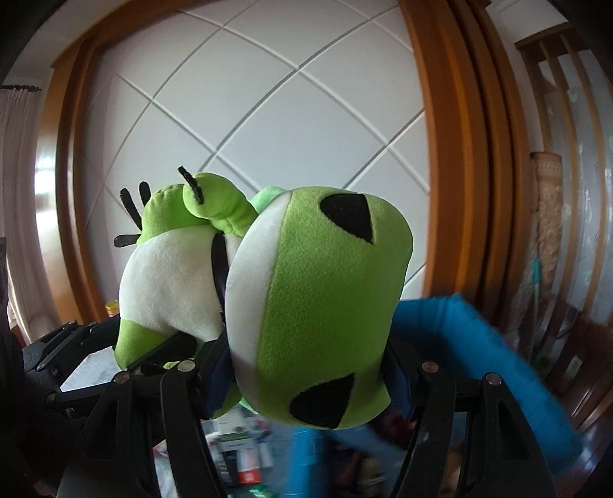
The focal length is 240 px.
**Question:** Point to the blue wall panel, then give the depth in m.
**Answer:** I can't find the blue wall panel in this picture.

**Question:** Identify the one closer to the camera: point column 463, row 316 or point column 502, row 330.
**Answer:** Between point column 463, row 316 and point column 502, row 330, the lens is nearest to point column 463, row 316.

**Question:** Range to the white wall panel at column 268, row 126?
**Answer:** The depth of the white wall panel at column 268, row 126 is 0.691 m.

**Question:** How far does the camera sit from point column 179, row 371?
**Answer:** Point column 179, row 371 sits 0.067 m from the camera.

